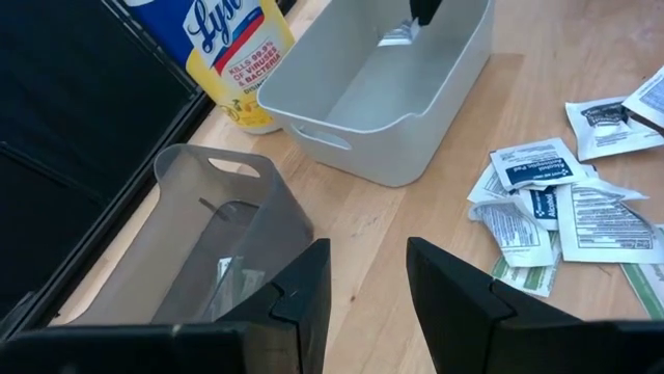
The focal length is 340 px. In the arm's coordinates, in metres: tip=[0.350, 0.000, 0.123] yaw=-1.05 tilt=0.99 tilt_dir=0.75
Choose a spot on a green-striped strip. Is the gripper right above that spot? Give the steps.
Green-striped strip: at (644, 291)
Where the gripper would land: (418, 332)
Gap right in the image ≈ 0.125 m
Gap up in the image ≈ 0.011 m
Image right, in the arm's axes = (cos(yaw), sin(yaw)) = (cos(-1.05), sin(-1.05)) = (0.498, -0.867)
Image up, in the arm's axes = (-sin(yaw), cos(yaw)) = (0.867, 0.498)
Move = gap right * image right + gap up * image up = 0.125 * (0.498, -0.867) + 0.011 * (0.867, 0.498) = (0.072, -0.103) m
New position = tip + move = (0.350, 0.000) + (0.072, -0.103) = (0.422, -0.103) m
Distance to move = sqrt(0.072^2 + (-0.103)^2) = 0.126 m
Lined up (within 0.02 m)? 0.126 >= 0.02, so no
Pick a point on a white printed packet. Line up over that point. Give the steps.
White printed packet: at (612, 134)
Where the gripper would land: (418, 332)
Gap right in the image ≈ 0.147 m
Gap up in the image ≈ 0.111 m
Image right, in the arm's axes = (cos(yaw), sin(yaw)) = (cos(-1.05), sin(-1.05)) = (0.498, -0.867)
Image up, in the arm's axes = (-sin(yaw), cos(yaw)) = (0.867, 0.498)
Move = gap right * image right + gap up * image up = 0.147 * (0.498, -0.867) + 0.111 * (0.867, 0.498) = (0.169, -0.072) m
New position = tip + move = (0.350, 0.000) + (0.169, -0.072) = (0.519, -0.072) m
Distance to move = sqrt(0.169^2 + (-0.072)^2) = 0.184 m
Lined up to begin with (within 0.02 m)? 0.184 >= 0.02, so no
